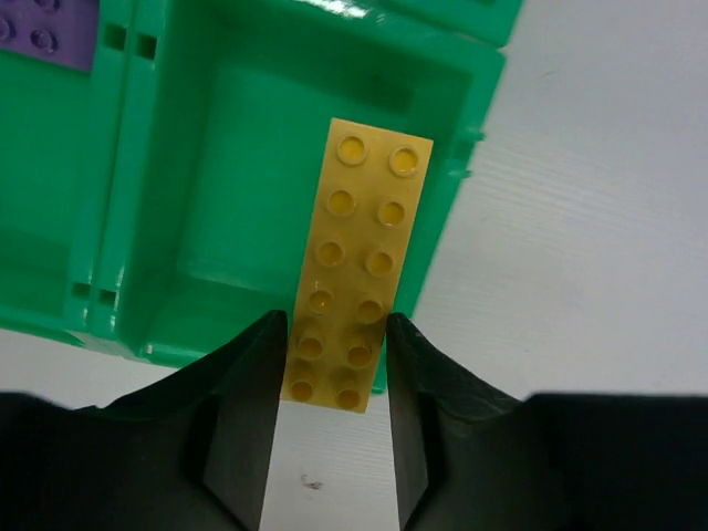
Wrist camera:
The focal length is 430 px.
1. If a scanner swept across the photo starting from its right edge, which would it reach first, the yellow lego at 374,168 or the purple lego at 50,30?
the yellow lego
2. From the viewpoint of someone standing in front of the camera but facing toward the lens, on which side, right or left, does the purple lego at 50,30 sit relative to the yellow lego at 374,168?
right
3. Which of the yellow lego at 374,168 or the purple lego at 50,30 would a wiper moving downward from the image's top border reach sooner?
the purple lego
